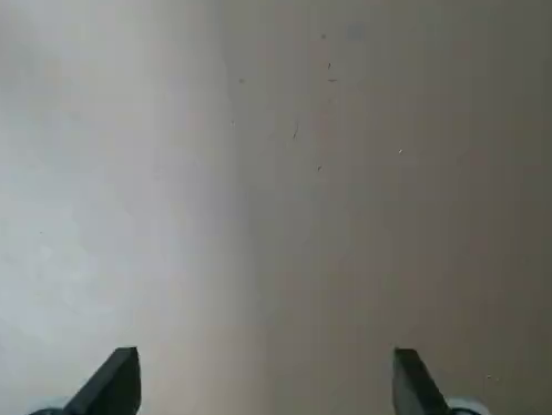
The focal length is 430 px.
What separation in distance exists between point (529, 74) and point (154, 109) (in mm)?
501

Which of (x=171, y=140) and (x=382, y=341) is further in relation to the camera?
(x=382, y=341)

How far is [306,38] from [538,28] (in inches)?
11.93

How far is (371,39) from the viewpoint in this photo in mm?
550

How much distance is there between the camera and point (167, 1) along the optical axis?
1.810ft

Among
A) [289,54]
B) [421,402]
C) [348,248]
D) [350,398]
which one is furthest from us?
[350,398]

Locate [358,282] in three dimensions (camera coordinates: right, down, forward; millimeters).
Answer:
(119, 107, 612)

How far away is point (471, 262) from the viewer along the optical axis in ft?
1.968

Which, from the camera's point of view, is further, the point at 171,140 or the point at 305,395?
the point at 305,395

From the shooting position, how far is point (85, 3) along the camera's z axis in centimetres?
55.6

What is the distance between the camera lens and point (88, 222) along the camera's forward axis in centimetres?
61.0

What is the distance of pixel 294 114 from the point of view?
572 millimetres

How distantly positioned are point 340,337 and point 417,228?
19.6 centimetres

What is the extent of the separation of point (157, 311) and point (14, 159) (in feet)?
0.942

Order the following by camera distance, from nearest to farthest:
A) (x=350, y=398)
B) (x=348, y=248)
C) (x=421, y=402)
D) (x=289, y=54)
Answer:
(x=421, y=402)
(x=289, y=54)
(x=348, y=248)
(x=350, y=398)

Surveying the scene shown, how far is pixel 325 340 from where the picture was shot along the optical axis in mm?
630

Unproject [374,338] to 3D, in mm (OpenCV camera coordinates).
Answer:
(145, 193, 627)

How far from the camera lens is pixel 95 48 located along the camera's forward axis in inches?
22.29

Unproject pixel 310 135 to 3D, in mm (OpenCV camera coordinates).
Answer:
(47, -96, 577)

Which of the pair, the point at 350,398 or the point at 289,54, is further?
the point at 350,398

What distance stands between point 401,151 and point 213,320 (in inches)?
14.14

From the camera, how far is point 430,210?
0.589 m

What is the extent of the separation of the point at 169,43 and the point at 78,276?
35.0 cm
